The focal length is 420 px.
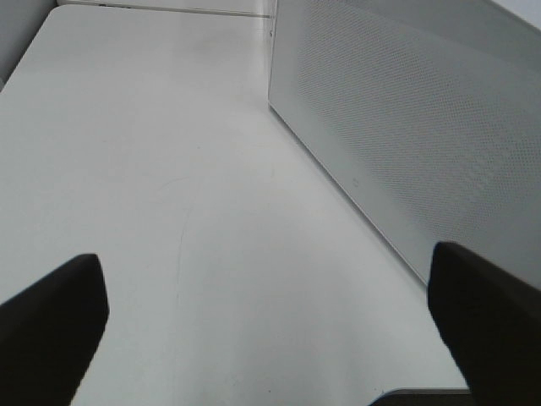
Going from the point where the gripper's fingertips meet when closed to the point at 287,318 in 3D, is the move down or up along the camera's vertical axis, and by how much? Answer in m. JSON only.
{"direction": "down", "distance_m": 0.084}

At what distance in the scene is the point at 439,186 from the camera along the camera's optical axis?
0.332 meters

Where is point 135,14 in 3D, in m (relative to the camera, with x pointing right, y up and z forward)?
(-0.213, 0.271, 0.671)

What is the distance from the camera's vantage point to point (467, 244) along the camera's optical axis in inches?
12.80

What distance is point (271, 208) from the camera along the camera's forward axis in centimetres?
43.9

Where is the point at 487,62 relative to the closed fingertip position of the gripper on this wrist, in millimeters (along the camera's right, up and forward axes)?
(136, 108, 141)

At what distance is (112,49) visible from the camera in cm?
60.5

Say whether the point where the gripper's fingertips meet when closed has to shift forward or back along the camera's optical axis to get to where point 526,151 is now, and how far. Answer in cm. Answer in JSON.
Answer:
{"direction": "forward", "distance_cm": 13.8}

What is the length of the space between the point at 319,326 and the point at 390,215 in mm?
125

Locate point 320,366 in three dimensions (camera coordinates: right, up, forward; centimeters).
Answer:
(4.2, -14.6, 33.8)

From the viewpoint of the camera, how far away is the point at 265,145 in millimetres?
500

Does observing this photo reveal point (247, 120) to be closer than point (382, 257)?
No

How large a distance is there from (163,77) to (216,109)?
99 millimetres

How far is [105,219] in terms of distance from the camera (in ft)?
1.361

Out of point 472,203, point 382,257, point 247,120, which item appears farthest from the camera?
point 247,120

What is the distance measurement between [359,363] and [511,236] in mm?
153

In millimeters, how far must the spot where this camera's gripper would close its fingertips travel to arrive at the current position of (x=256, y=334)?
249

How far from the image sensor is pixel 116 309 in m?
0.356

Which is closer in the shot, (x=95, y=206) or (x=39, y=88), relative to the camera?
(x=95, y=206)

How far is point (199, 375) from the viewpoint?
0.328 m

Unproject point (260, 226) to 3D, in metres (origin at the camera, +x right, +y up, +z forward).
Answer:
(-0.008, -0.042, 0.423)

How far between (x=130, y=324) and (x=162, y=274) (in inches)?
1.97

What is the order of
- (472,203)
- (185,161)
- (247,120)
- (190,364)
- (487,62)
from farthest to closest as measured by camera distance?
(247,120) > (185,161) > (190,364) > (472,203) > (487,62)

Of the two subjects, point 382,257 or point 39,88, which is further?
point 39,88

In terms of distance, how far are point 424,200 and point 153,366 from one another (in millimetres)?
257

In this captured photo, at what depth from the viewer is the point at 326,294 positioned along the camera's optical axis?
1.243 feet

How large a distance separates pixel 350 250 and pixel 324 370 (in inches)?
4.62
